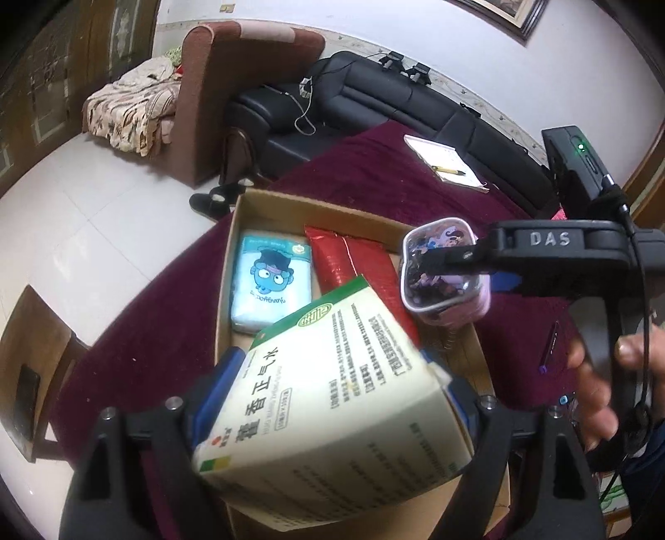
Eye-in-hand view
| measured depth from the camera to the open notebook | 52 cm |
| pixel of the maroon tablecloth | <374, 166> |
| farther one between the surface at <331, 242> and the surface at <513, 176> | The surface at <513, 176> |
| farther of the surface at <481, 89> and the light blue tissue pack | The surface at <481, 89> |
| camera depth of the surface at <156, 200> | 114 cm |
